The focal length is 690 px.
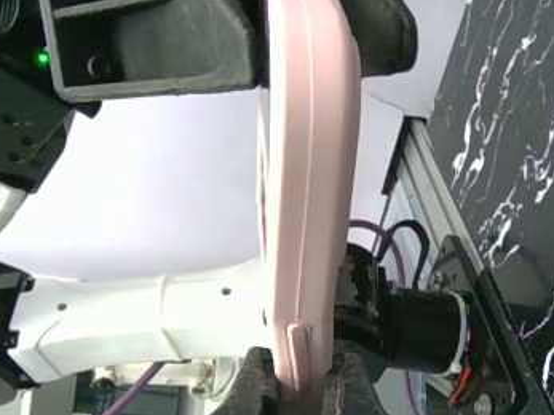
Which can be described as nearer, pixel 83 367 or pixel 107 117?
pixel 83 367

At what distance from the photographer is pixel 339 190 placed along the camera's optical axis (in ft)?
0.341

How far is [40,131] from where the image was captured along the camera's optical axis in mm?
333

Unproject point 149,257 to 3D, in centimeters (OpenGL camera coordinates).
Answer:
(-14.9, -6.1, -83.9)

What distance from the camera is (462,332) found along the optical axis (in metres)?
0.482

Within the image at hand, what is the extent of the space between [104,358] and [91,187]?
33.9 cm

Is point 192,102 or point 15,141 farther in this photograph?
point 192,102

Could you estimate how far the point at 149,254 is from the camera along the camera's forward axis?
0.837 meters

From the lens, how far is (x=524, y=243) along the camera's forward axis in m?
0.451

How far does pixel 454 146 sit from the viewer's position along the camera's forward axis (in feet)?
2.027

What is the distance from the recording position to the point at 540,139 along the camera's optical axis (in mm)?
454

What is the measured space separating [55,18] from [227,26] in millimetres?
64

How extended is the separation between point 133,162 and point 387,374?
0.354 meters

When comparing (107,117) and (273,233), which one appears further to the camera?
(107,117)

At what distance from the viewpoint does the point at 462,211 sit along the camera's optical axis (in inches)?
22.52

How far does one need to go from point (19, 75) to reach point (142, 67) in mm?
132

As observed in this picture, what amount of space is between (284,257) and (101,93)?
11.6 centimetres

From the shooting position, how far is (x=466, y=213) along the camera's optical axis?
1.837 ft

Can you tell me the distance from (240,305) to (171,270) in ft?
1.288

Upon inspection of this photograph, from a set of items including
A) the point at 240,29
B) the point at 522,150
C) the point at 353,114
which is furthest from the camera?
the point at 522,150

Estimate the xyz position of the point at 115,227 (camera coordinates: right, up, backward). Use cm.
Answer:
(-18.3, -2.5, -81.9)

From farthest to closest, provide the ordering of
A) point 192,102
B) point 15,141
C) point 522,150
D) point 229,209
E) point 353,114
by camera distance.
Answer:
1. point 229,209
2. point 192,102
3. point 522,150
4. point 15,141
5. point 353,114

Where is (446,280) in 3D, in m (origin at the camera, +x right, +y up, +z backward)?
(0.142, -0.061, -0.566)
